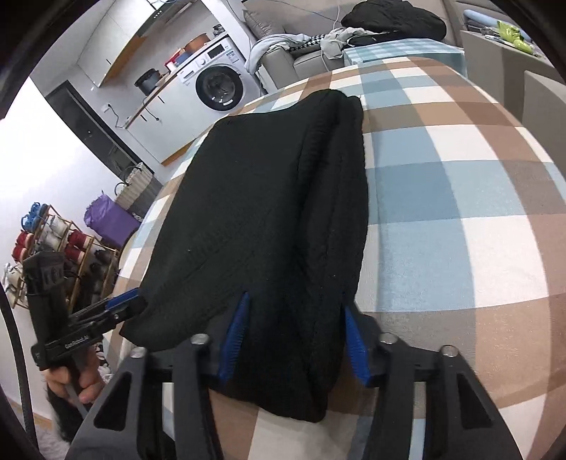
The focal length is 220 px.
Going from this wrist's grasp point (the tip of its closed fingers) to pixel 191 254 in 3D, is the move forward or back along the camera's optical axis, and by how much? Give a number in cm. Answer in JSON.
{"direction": "forward", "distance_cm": 6.7}

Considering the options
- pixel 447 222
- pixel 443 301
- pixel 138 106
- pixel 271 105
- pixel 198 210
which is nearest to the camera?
pixel 443 301

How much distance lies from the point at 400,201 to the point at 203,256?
0.575 feet

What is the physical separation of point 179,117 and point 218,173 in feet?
9.269

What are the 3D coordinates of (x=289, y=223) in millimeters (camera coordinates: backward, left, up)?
(-153, 2, 15)

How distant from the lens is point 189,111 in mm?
2094

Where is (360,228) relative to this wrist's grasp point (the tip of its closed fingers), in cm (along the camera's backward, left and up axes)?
(-1.6, -4.6, 4.8)

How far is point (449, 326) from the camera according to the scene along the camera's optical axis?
3.58 inches

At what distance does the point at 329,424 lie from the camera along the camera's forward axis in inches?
3.66

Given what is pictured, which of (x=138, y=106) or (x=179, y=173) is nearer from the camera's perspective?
(x=179, y=173)

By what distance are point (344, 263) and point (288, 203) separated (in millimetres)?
63

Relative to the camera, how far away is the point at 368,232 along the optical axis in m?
0.148

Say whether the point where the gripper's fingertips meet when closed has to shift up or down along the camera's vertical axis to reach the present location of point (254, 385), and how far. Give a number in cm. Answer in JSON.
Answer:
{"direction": "down", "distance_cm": 4.5}

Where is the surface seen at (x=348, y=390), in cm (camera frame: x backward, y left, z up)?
(-10.0, -3.2, -8.2)

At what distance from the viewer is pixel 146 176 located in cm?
140.0

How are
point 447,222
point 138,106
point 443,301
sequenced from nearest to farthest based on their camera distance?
point 443,301, point 447,222, point 138,106

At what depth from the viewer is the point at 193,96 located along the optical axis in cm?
190.4

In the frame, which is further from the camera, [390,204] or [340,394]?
[390,204]

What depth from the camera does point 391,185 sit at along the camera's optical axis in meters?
0.160

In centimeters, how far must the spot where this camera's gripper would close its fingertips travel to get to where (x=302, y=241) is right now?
4.3

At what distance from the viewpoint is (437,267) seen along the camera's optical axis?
0.111m

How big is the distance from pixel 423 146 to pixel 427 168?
3.3 cm

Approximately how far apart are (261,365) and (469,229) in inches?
6.06

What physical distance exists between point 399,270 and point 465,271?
0.143 feet

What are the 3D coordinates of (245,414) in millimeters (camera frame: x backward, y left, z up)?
(-116, 33, -119)

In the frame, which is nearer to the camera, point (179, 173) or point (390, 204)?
point (390, 204)

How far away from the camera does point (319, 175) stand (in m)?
0.176
